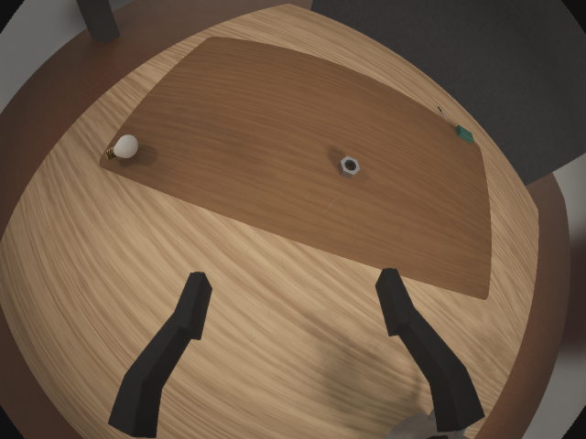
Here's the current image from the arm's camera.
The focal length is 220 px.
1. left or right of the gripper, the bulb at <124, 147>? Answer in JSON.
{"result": "left"}
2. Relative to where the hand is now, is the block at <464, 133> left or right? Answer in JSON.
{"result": "right"}
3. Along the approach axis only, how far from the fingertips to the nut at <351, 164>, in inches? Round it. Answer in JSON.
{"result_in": 5}
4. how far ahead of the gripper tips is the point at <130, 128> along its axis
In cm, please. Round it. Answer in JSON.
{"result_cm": 15}
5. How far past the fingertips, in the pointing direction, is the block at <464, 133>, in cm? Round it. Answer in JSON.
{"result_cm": 23}
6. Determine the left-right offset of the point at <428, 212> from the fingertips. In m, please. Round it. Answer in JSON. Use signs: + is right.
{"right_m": 0.16}
